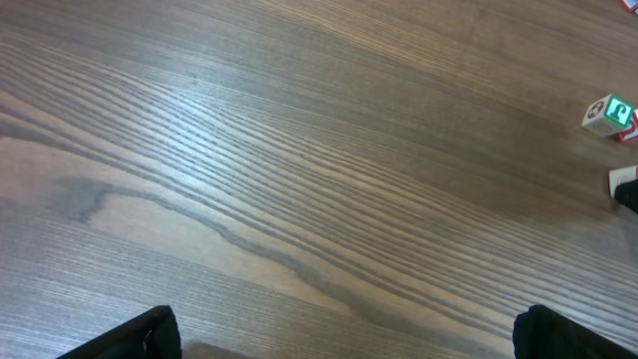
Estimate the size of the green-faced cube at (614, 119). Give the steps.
Real span ≈ 4.2 cm
Edges: (590, 107), (628, 126)
Span in pixels = √((628 - 590)² + (126 - 107)²) = 42 px
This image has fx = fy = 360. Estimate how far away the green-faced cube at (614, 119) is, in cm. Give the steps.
Distance = focal length · real span / span in pixels = 360 · 4.2 / 42 = 36.0 cm
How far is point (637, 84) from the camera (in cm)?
41.1
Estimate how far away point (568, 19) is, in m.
0.416
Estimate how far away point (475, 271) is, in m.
0.352
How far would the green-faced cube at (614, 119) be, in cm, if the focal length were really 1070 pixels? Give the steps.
Distance = focal length · real span / span in pixels = 1070 · 4.2 / 42 = 107.0 cm
